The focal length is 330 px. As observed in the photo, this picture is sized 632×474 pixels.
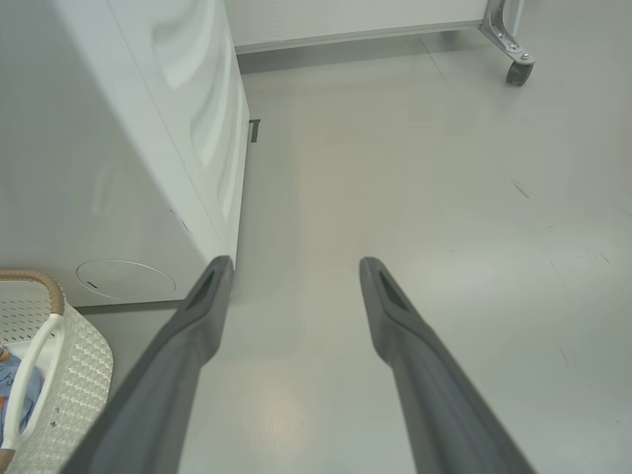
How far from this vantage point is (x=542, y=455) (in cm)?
30.7

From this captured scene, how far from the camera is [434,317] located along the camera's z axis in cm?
39.0

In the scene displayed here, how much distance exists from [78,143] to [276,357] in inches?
11.23

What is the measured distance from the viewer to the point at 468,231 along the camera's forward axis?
46.2cm

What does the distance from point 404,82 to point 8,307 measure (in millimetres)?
772

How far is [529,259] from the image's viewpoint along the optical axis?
43.3 centimetres

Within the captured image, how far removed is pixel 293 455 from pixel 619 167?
2.052 feet

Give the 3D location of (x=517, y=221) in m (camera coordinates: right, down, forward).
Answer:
(0.278, -0.022, 0.471)

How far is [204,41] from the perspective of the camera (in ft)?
1.18

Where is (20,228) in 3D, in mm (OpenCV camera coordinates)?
(-253, -8, 245)

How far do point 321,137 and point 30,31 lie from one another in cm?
49.2

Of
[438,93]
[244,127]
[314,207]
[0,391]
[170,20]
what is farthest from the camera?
[438,93]

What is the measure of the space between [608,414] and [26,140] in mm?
544

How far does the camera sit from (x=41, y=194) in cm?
22.0

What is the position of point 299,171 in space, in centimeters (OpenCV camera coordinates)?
(-3.0, -11.3, 54.8)

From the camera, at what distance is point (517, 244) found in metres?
0.45

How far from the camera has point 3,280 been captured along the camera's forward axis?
0.28 metres

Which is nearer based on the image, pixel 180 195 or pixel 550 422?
pixel 180 195

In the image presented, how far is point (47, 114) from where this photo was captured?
17.4cm

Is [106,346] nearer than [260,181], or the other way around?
[106,346]

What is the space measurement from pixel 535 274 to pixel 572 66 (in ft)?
1.88

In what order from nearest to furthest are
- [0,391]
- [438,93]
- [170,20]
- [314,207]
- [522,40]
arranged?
[170,20] → [0,391] → [314,207] → [438,93] → [522,40]

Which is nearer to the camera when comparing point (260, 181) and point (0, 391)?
point (0, 391)
